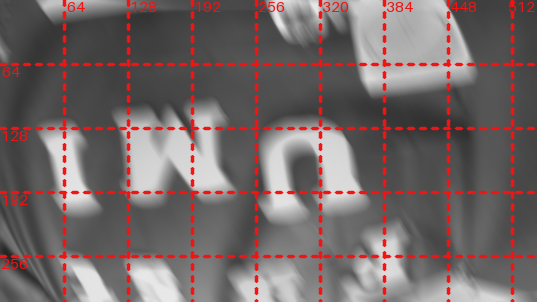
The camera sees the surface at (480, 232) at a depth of 1.073 meters.
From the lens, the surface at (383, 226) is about 1.073 meters away.
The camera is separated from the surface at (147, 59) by 0.875 meters.
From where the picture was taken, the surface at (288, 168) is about 0.979 meters away.
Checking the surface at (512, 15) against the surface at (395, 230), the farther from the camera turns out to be the surface at (395, 230).
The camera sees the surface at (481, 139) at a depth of 0.962 meters.
